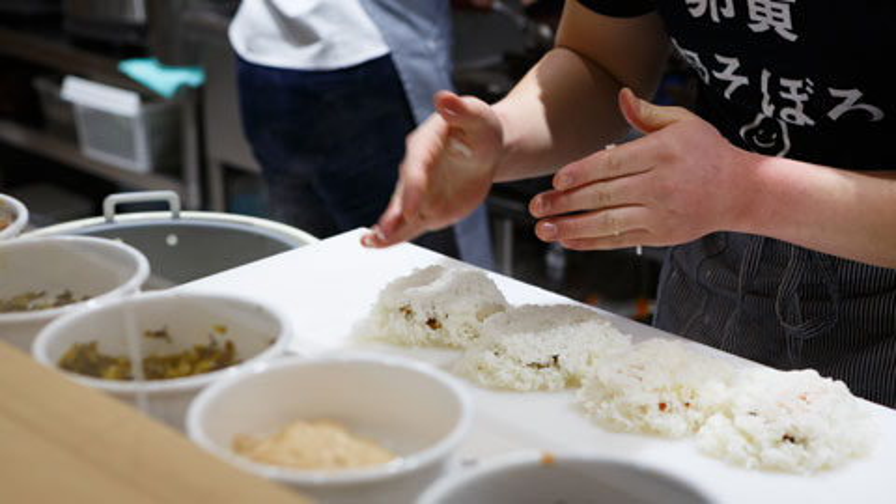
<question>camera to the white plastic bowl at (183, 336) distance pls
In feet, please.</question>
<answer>3.4</answer>
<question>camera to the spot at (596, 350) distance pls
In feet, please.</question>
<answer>3.9</answer>
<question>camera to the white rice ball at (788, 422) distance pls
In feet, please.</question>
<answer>3.6</answer>
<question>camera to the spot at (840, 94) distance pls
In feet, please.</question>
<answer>4.4</answer>
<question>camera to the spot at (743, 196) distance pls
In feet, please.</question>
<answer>4.0</answer>
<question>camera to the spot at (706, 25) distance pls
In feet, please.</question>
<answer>4.5</answer>
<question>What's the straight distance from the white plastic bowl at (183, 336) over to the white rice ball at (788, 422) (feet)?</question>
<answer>1.3</answer>
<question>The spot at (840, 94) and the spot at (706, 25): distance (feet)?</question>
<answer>0.4</answer>
